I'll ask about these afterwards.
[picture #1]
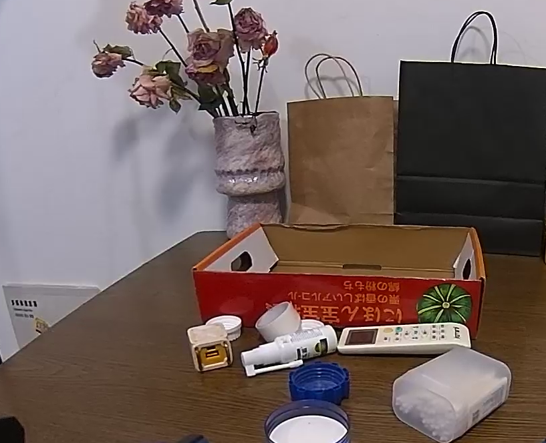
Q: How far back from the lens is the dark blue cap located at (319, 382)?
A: 42.5 centimetres
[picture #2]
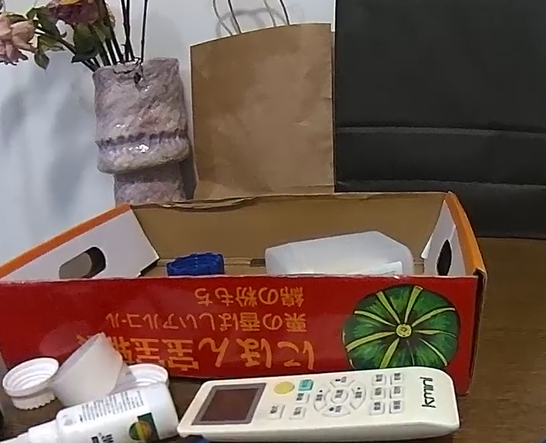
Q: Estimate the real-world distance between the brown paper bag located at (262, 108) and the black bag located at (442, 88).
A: 22.8 centimetres
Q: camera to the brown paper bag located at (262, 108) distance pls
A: 63.4 centimetres
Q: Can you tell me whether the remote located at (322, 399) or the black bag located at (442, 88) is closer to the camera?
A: The remote
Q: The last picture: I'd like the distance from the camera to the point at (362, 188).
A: 56.9 centimetres
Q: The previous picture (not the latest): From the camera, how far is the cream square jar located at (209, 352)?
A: 47.8 centimetres
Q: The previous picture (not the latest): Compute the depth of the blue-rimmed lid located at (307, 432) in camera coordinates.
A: 35.8 centimetres
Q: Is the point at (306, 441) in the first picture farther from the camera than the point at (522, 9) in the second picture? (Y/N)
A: N
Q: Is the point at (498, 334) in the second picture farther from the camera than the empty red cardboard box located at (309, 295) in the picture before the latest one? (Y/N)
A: N
